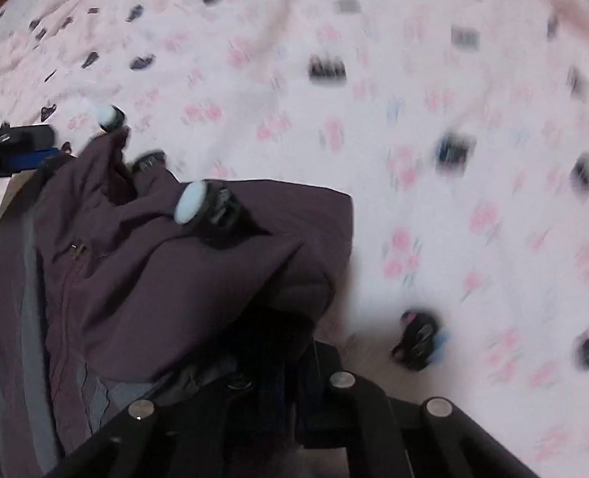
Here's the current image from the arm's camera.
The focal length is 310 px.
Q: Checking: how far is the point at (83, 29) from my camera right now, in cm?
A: about 36.5 cm
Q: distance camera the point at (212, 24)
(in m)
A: about 0.302 m
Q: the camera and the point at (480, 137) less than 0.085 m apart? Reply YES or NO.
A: NO
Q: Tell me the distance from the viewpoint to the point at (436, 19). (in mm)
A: about 255 mm
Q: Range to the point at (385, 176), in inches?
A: about 7.7 in
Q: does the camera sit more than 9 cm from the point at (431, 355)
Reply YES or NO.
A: YES
